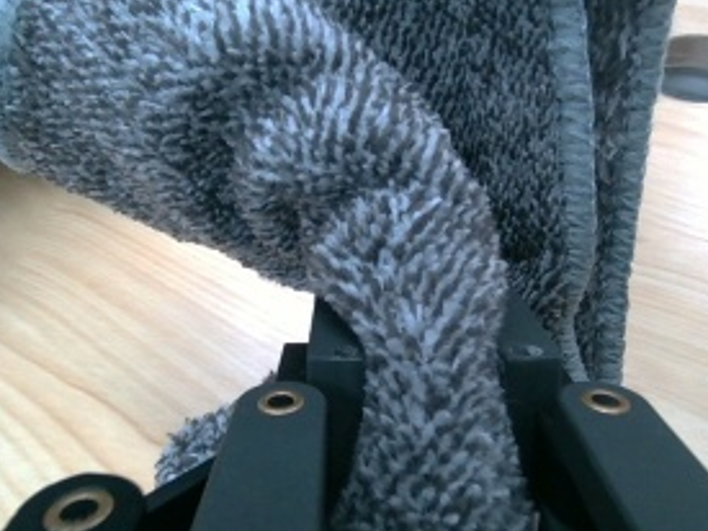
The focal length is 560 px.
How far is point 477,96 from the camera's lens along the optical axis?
9.7 centimetres

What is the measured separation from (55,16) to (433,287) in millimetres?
68

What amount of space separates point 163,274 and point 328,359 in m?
0.174

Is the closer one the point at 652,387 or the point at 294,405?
the point at 294,405

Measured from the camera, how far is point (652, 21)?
0.082m

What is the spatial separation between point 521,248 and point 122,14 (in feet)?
0.248

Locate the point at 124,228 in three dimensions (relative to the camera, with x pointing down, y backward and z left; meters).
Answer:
(-0.017, -0.254, 0.104)

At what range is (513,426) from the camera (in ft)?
0.252

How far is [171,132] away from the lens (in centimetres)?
8.5

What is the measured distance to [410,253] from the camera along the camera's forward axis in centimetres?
7.8

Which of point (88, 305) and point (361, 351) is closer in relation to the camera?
point (361, 351)

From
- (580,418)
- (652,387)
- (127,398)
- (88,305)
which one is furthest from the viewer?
(88,305)

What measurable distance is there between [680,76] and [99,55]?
255 millimetres

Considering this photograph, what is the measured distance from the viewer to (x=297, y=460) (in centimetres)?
6.2

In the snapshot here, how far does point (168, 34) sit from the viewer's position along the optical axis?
8.1 centimetres

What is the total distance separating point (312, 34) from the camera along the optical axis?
8.1 centimetres

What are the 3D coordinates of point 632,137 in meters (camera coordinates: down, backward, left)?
(-0.021, -0.092, -0.046)

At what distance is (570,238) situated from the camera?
0.097 meters

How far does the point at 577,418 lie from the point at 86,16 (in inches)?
3.50

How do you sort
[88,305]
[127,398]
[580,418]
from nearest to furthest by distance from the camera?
[580,418] < [127,398] < [88,305]

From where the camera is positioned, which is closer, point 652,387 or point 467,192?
point 467,192

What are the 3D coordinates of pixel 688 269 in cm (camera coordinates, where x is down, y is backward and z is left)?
(0.1, -19.0, -11.5)

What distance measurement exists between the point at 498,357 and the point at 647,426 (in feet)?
0.067
